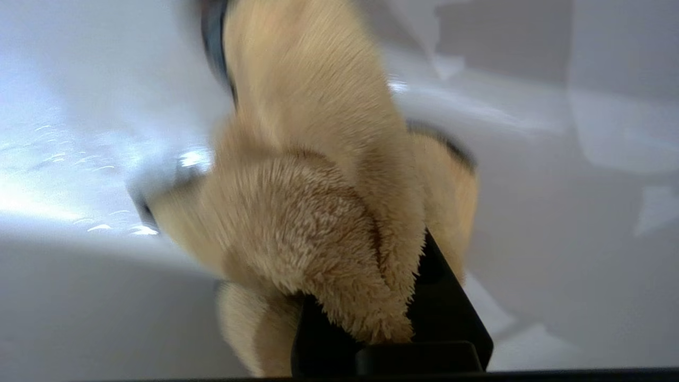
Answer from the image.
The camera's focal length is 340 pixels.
Query: Can you tell how far the surface at (579, 323) is from the camera in millimetres? Roughly is fine.
Result: 179 mm
Query: Estimate the camera's range to the surface at (514, 156). [millimetres] Roughly is fine.
Result: 173 mm
Query: is the camera less than 400 mm away from the surface at (620, 287)
Result: Yep
Query: Judging from the image, how far is the surface at (602, 316) from the surface at (514, 156) in millimetres? Roughly is fine.
Result: 96 mm
Query: Compute the depth of the surface at (512, 109) in camera coordinates. [millimetres] Roughly is fine.
Result: 170 mm
Query: Need depth of the surface at (602, 316) from the camera. [millimetres] Roughly is fine.
Result: 176 mm
Query: Depth estimate for the surface at (582, 225), please. [millimetres] Roughly is fine.
Result: 176 mm
